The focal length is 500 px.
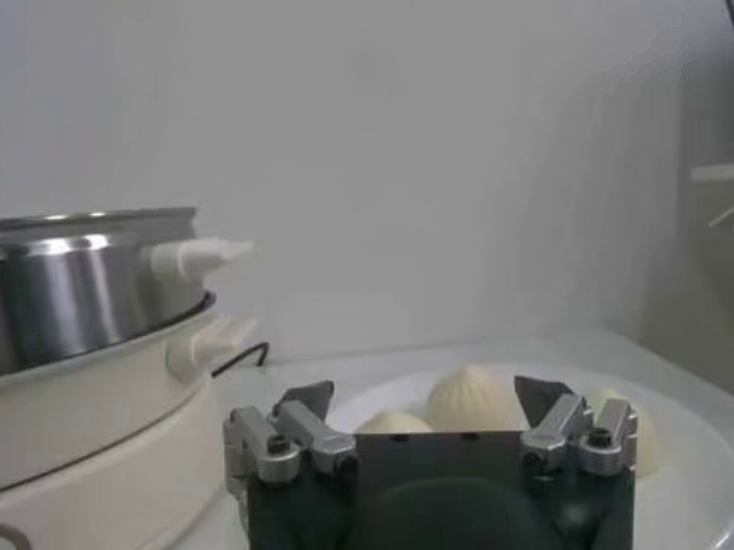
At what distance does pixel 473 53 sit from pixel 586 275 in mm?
362

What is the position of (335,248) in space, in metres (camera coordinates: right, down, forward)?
(-0.042, -0.036, 0.700)

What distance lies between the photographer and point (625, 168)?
70.5cm

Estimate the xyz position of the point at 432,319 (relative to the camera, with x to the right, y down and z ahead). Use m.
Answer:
(0.097, 0.064, 0.718)

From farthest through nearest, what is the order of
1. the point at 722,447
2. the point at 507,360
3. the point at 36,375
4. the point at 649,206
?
the point at 649,206 > the point at 507,360 > the point at 722,447 > the point at 36,375

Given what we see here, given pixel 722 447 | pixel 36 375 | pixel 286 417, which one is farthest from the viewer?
pixel 722 447

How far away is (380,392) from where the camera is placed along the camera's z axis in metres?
0.505

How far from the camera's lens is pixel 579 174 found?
70.3cm

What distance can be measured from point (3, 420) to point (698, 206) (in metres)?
0.846

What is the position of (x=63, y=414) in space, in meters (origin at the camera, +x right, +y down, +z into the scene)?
(-0.166, 0.077, 0.288)

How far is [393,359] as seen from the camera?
664 millimetres

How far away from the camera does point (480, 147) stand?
69.2cm

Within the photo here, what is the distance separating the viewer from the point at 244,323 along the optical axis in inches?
15.73

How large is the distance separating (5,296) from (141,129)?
1.480 ft

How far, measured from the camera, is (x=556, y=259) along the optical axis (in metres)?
0.717

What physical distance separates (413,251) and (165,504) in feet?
1.509

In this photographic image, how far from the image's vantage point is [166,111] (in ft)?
2.163

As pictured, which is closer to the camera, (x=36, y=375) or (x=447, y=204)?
(x=36, y=375)

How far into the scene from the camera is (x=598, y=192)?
0.708m

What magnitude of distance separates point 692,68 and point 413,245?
19.51 inches

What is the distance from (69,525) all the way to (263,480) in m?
0.222

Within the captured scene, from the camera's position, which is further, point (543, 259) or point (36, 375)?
point (543, 259)

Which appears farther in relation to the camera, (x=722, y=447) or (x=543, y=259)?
(x=543, y=259)
